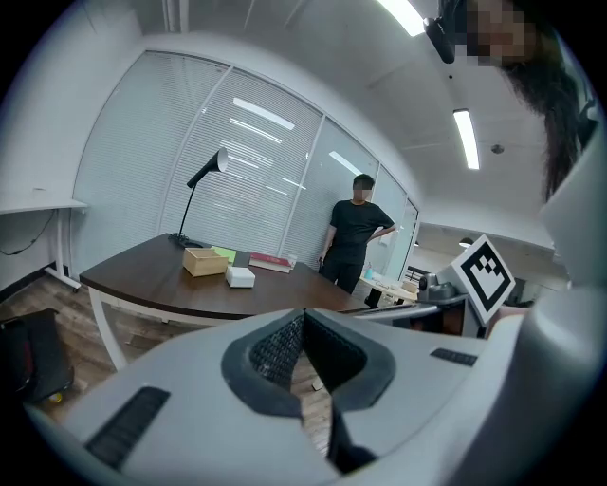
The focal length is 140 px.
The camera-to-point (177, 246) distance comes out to 2.2 ft.
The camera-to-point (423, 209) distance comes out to 9.7 ft.
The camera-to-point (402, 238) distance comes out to 8.6 ft.
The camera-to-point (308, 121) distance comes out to 4.0 ft.
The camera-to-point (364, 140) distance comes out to 5.4 ft.
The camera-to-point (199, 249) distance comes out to 1.8 ft.
